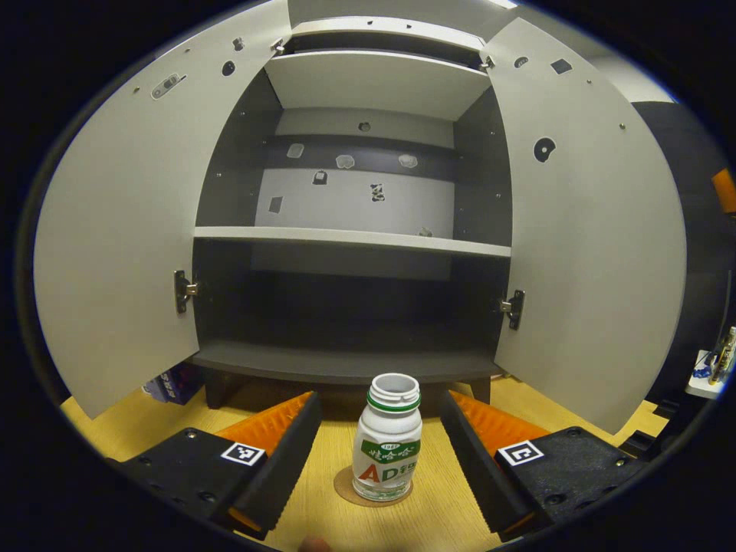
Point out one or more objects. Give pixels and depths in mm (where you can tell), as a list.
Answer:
- bottle [388, 438]: 144 mm
- cabinet [352, 238]: 293 mm
- table [446, 510]

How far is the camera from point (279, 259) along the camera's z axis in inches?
20.97

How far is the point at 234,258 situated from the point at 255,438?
42.9 centimetres

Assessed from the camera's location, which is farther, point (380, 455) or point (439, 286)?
point (439, 286)

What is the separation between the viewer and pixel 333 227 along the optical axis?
0.57 meters

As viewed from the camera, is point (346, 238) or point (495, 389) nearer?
point (346, 238)

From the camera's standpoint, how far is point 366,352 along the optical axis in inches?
14.77

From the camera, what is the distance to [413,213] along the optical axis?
587 mm

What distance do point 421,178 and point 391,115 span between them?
0.24 metres

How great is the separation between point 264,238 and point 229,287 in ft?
0.68

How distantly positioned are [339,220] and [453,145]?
16.28 inches

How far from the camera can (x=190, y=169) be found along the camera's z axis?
22.8cm

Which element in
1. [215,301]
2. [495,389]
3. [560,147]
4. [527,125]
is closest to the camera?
[560,147]

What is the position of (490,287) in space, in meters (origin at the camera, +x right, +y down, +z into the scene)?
(0.207, 0.021, 0.379)

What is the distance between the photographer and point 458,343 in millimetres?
410

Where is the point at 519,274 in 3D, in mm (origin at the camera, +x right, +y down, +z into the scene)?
(214, -4, 300)

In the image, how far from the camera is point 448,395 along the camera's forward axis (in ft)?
0.44

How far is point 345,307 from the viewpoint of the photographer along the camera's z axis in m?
0.56
